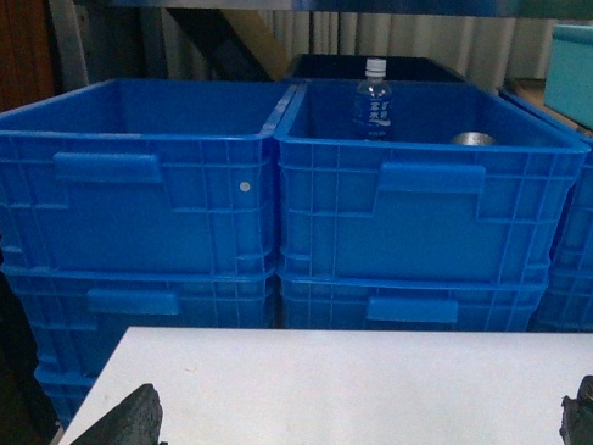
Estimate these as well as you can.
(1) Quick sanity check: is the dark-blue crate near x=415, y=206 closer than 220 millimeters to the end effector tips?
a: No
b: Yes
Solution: a: No
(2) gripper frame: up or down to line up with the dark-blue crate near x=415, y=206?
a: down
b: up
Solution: a: down
